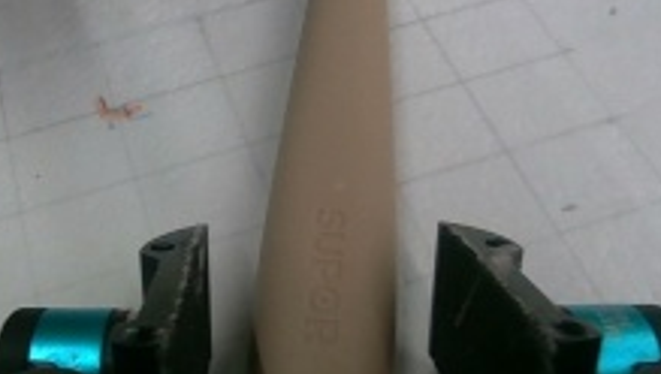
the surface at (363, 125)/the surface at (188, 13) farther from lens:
the surface at (188, 13)
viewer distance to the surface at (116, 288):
12cm
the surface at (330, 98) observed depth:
12cm
